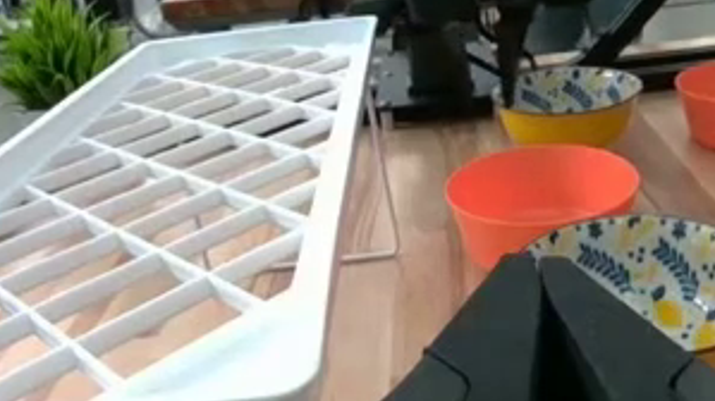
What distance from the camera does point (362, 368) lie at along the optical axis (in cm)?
40.0

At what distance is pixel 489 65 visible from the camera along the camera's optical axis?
63.3cm

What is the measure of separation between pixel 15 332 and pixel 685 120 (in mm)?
578

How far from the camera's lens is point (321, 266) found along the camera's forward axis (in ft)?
0.60

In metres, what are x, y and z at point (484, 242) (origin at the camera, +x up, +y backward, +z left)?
(-0.024, -0.447, -0.075)

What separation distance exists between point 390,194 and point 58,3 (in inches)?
13.30

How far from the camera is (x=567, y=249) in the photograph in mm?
393

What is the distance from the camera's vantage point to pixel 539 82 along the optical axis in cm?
67.6

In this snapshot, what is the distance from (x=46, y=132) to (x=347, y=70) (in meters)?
0.14

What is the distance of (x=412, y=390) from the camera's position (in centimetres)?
6.9

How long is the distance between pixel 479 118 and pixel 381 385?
409 mm

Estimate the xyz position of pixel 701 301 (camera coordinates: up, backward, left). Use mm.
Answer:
(-49, -355, -166)

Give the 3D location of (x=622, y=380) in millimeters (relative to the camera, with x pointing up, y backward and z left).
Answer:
(-17, -69, -24)

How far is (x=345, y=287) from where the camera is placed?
48.4 centimetres

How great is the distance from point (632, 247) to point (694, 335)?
58 mm

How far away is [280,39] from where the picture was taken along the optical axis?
18.01 inches

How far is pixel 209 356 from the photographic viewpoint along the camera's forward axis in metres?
0.17

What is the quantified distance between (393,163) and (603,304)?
0.59 meters
